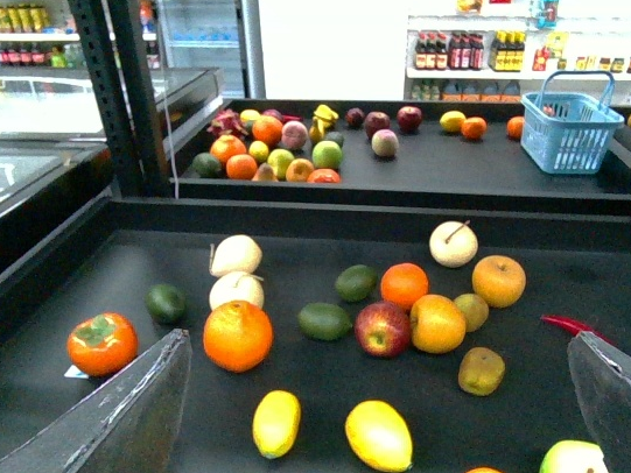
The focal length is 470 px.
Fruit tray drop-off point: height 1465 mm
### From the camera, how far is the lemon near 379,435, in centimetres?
approximately 52.6 cm

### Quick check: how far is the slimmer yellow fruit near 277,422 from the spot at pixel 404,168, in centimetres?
approximately 104.0 cm

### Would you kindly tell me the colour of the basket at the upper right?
Light blue

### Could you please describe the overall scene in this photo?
The photo shows a shop-like display with assorted fruit spread over a dark surface, and more fruit on another dark surface behind it. Shelves of bottles and other goods stand in the background, and dark gripper fingers come in at the lower left and right edges.

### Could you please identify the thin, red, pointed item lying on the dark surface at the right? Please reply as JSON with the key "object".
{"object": "chili pepper"}

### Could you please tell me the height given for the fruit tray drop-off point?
1465 mm

